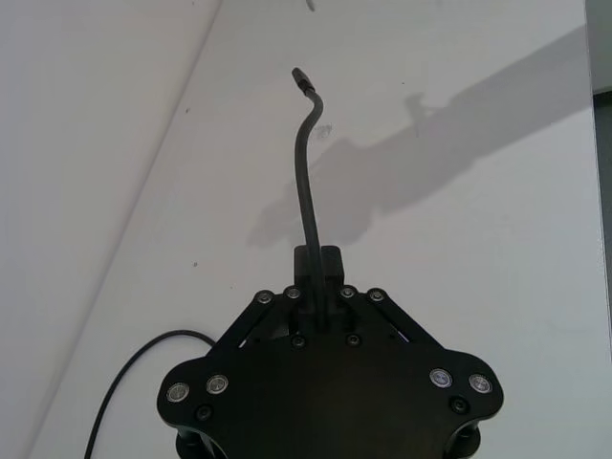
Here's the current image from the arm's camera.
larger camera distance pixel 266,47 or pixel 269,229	Pixel 266,47.
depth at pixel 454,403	9.8cm.
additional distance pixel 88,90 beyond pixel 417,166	10.8cm.
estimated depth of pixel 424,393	9.9cm.
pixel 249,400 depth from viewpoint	9.7cm.
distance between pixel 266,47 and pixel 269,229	27.8cm.
